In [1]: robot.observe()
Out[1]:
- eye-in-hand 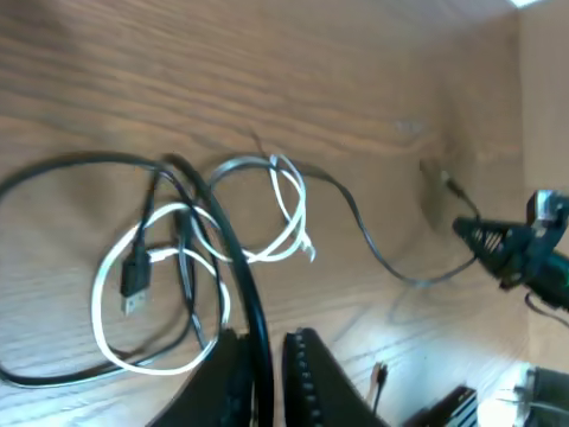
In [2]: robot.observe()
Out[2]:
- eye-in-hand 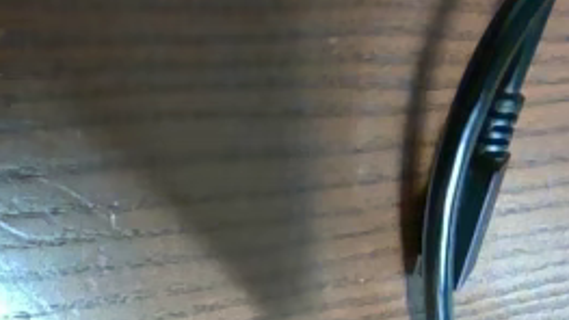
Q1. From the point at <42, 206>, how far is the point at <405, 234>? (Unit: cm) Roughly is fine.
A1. 6 cm.

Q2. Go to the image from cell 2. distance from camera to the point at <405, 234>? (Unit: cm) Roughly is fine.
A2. 12 cm.

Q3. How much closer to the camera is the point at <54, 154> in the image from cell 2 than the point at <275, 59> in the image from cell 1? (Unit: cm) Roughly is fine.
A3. 30 cm.

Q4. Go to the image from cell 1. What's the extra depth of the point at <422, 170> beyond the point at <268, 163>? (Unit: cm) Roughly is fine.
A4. 21 cm.

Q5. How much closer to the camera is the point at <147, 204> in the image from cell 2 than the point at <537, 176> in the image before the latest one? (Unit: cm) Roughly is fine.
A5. 80 cm.

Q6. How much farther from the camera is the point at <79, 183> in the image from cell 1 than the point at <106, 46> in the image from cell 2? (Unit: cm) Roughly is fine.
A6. 18 cm.

